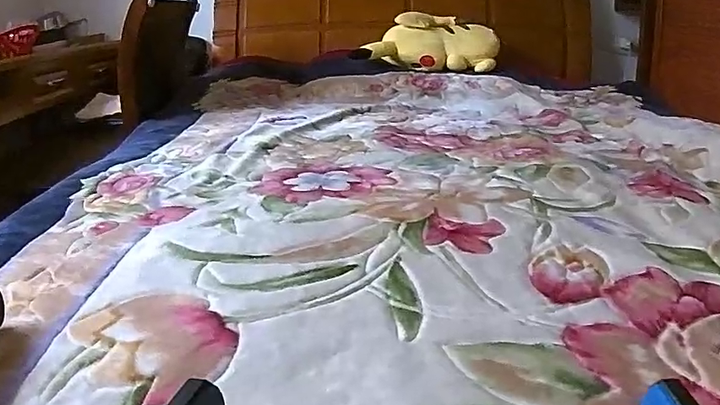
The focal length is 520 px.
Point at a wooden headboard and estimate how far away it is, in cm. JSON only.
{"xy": [403, 6], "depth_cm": 169.5}
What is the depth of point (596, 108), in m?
1.328
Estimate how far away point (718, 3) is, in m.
1.165
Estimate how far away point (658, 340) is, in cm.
36.8
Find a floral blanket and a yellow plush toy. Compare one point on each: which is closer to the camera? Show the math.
Floral blanket: at (411, 353), depth ≈ 35.1 cm
Yellow plush toy: at (437, 44), depth ≈ 155.7 cm
Comparison: 35.1 < 155.7
Closer: floral blanket
